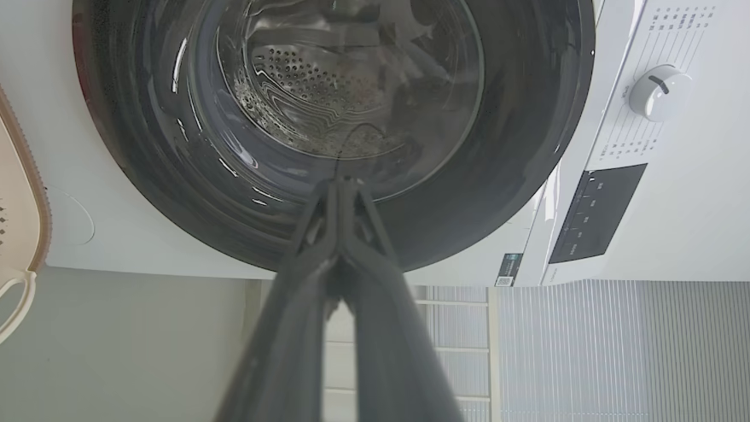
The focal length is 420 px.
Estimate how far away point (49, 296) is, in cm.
68.8
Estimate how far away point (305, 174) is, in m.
0.56
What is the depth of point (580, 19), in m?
0.36
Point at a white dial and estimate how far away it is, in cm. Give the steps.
Pixel: (659, 93)
Opposite edges: (646, 118), (673, 67)
Size in pixels = sqrt((673 - 646)^2 + (118 - 67)^2) = 58 px
Actual size: about 5.7 cm
Depth = focal length * actual size / size in pixels = 420 * 5.7 / 58 = 41.3 cm
